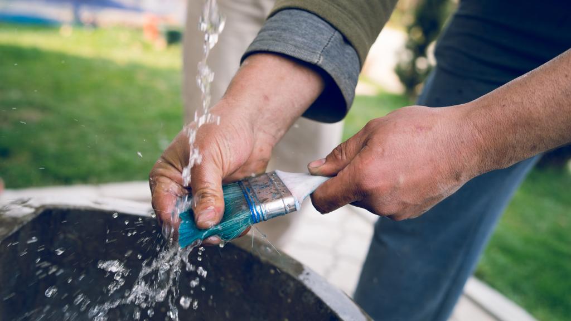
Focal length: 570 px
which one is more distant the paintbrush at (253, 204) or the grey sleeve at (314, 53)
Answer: the grey sleeve
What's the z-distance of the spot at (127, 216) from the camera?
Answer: 44.5 cm
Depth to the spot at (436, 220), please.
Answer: 56.7 cm
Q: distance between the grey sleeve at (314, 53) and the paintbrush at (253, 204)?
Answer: 14.1 cm
